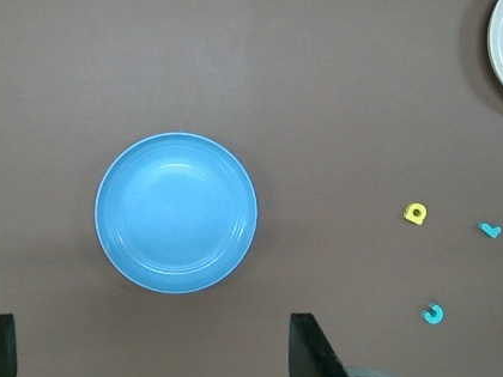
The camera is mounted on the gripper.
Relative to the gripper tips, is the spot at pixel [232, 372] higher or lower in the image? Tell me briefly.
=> The spot at pixel [232, 372] is lower in the image.
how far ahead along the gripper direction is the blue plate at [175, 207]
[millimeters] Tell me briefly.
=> Still 415 mm.
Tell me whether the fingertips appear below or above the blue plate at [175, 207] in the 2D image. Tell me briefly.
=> The fingertips appear below the blue plate at [175, 207] in the 2D image.
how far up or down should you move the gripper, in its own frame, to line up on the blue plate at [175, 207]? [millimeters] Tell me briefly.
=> Move 49 mm down.
